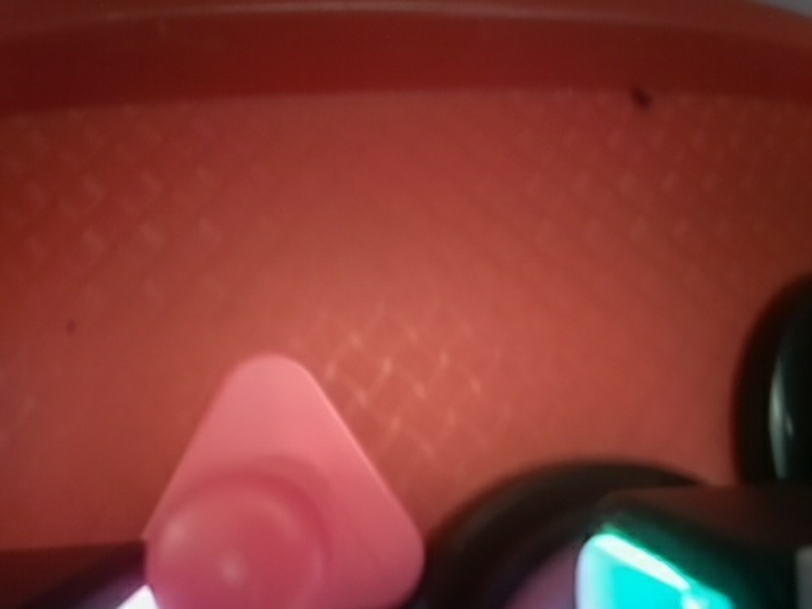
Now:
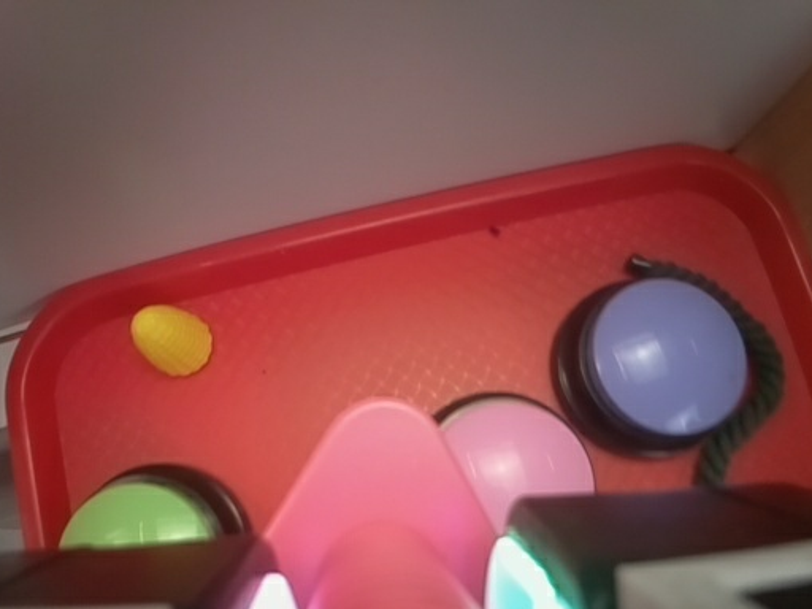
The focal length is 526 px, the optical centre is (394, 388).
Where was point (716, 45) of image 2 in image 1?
out of view
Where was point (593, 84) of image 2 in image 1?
out of view
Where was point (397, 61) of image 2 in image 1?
out of view
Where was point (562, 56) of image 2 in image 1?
out of view
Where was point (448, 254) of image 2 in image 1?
[544, 125]
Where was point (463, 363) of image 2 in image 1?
[556, 373]
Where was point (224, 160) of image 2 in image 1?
out of view
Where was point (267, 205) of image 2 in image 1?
out of view
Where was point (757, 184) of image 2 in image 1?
out of view
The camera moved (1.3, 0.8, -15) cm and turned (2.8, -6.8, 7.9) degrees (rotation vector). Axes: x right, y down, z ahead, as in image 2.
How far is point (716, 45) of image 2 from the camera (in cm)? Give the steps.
Same point in image 1: out of view, so can't triangulate
Estimated depth ≈ 19.8 cm
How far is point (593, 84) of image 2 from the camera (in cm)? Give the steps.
Same point in image 1: out of view, so can't triangulate
Estimated depth ≈ 21.0 cm
